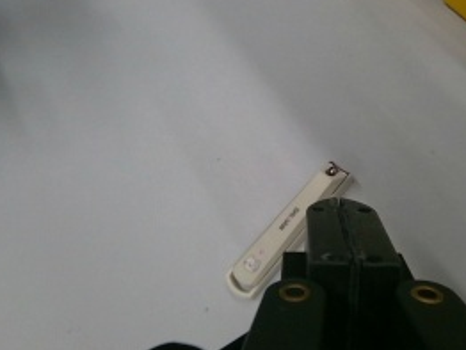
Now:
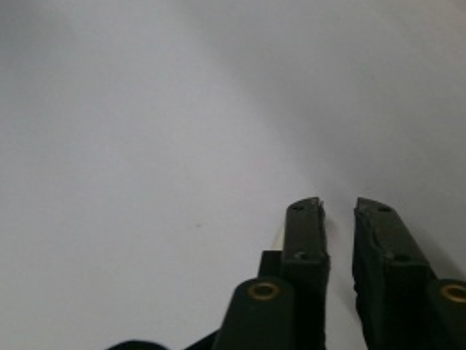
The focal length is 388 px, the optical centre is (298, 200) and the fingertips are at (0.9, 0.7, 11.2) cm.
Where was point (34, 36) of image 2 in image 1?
[89, 27]
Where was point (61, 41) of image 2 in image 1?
[110, 32]
